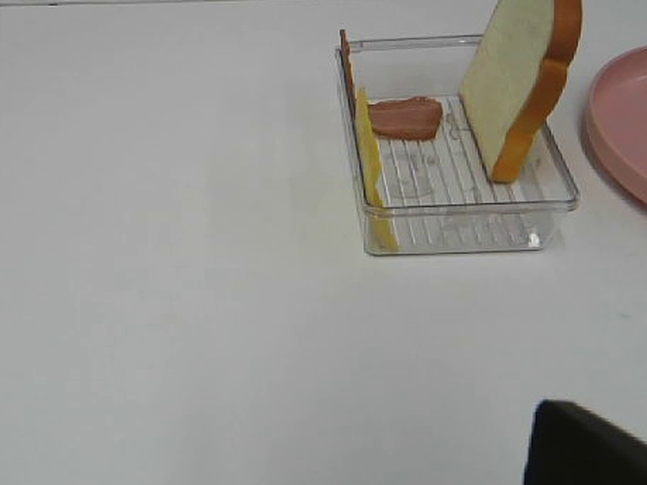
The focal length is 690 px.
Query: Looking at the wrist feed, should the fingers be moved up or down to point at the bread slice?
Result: up
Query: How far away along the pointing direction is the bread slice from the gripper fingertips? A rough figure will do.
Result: 15 inches
